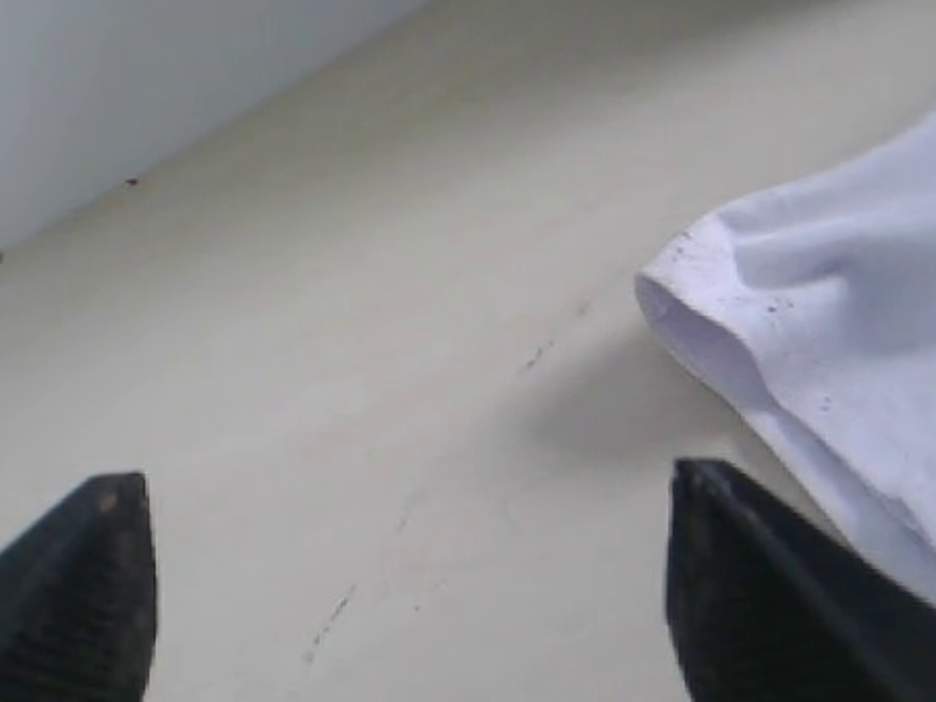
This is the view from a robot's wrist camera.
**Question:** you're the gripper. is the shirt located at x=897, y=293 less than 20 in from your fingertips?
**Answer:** Yes.

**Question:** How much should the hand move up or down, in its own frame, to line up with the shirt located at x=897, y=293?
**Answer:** 1.8 in down.

